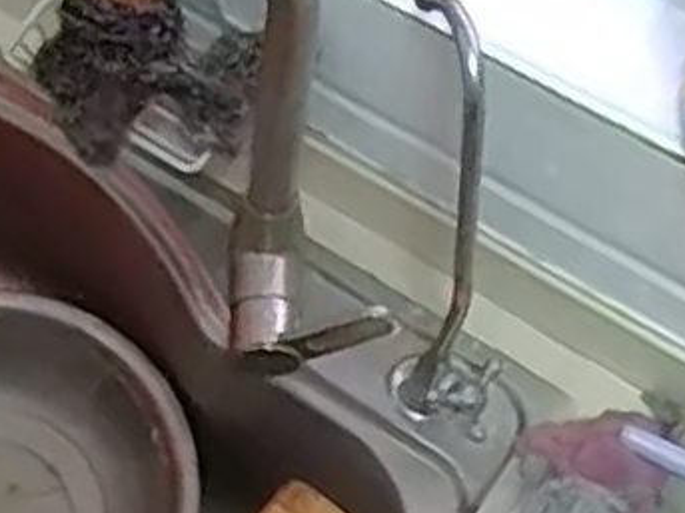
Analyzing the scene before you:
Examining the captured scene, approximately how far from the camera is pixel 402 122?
713 millimetres

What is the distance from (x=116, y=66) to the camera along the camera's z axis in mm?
630

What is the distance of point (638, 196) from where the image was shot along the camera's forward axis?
2.400 ft

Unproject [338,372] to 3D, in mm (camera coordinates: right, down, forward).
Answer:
(-3, 68, 696)

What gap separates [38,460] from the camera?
33.12 inches

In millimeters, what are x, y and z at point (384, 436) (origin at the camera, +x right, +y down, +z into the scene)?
(23, 102, 672)

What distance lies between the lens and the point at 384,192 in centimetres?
74.2

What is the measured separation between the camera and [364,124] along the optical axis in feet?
2.349

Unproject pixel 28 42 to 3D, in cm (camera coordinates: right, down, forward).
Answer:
(-18.2, -12.4, 67.9)

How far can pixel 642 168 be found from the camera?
729 millimetres

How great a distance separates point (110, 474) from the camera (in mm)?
813

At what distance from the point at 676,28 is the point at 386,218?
0.207 meters

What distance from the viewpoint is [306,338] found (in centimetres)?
61.3
